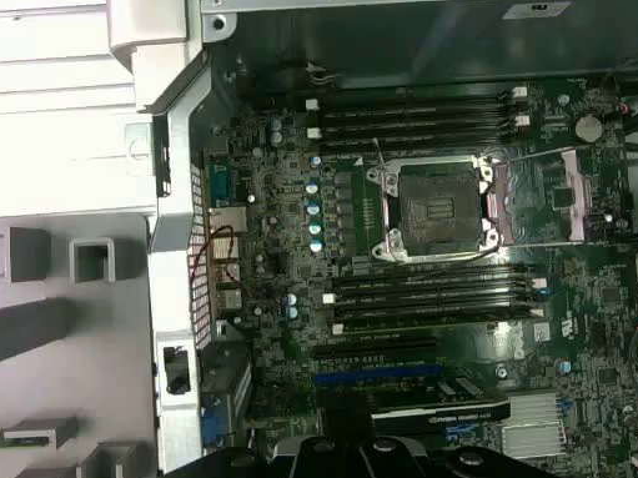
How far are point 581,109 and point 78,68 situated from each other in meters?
0.383

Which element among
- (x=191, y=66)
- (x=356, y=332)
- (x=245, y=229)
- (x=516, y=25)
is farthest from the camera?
(x=356, y=332)

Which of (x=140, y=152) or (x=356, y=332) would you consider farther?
(x=356, y=332)

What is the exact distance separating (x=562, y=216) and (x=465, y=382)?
0.144m

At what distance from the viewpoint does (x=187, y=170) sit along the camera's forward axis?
8.69 inches

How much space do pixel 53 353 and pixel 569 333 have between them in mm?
381

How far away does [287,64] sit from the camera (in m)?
0.298

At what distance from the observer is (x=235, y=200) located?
357mm

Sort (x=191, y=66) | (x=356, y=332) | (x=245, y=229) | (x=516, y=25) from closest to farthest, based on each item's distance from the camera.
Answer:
(x=191, y=66) < (x=516, y=25) < (x=245, y=229) < (x=356, y=332)

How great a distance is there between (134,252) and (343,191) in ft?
0.534

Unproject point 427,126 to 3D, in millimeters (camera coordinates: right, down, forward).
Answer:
(79, -82, 359)

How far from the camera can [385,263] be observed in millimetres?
359

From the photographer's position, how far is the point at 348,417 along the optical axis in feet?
0.474

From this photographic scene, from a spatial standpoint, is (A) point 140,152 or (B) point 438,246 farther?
(B) point 438,246

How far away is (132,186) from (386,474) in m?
0.321

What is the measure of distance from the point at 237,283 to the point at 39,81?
0.222 meters

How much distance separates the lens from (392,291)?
1.175 ft

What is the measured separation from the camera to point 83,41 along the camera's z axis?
0.372 m

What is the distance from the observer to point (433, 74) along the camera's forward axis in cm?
34.3

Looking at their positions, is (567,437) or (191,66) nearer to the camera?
(191,66)

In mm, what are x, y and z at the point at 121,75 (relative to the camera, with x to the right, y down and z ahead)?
(-152, -126, 373)

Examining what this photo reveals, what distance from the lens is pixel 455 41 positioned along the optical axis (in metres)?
0.284

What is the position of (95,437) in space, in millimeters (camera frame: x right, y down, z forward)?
(-165, 147, 365)
